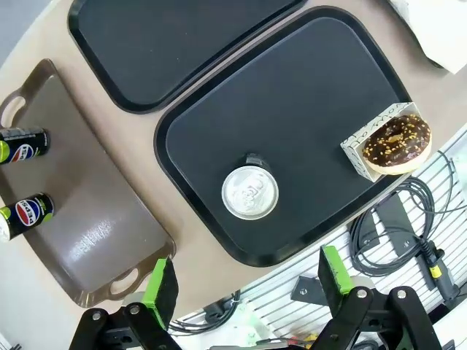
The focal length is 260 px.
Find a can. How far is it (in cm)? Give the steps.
Pixel: (249, 192)
Opposite edges: (225, 205), (275, 180)
Size in the image = √((275 - 225)² + (205 - 180)²) = 56 px
Actual size ≈ 5.5 cm
Distance = focal length · actual size / size in the image = 260 · 5.5 / 56 = 25.5 cm
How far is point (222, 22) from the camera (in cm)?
31.2
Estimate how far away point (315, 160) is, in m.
0.36
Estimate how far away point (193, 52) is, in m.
0.32
